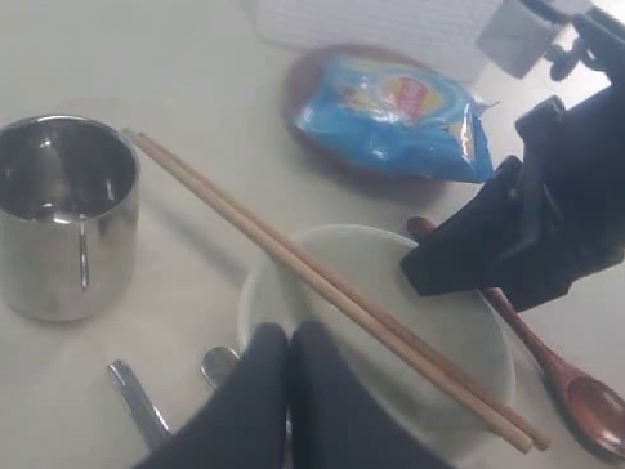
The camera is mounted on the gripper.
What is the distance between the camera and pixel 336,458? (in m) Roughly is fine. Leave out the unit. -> 0.07
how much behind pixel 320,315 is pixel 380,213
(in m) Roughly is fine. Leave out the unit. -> 0.09
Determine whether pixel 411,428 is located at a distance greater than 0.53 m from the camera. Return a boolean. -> false
